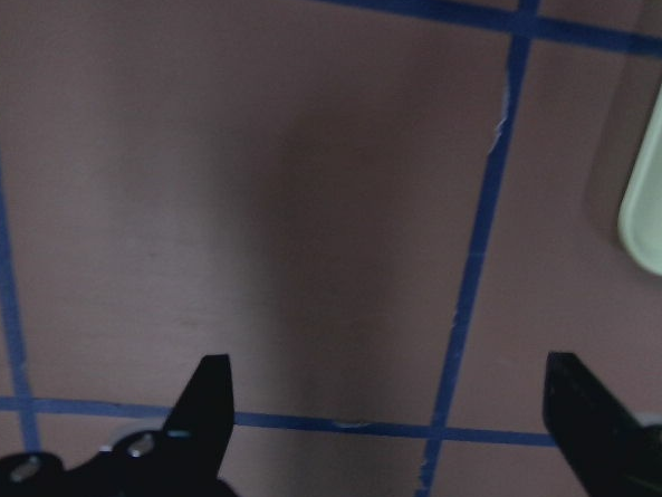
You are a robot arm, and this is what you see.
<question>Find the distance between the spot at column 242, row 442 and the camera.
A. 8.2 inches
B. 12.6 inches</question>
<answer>B</answer>
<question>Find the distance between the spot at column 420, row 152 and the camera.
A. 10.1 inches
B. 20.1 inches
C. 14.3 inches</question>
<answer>A</answer>
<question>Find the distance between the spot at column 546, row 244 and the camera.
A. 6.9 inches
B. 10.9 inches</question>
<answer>B</answer>
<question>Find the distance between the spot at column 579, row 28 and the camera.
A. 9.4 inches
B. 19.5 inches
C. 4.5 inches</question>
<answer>A</answer>
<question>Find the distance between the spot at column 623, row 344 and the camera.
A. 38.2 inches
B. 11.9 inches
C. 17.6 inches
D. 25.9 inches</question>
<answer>B</answer>
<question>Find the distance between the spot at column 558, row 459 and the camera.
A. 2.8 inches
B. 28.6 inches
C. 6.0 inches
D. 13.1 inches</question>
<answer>D</answer>
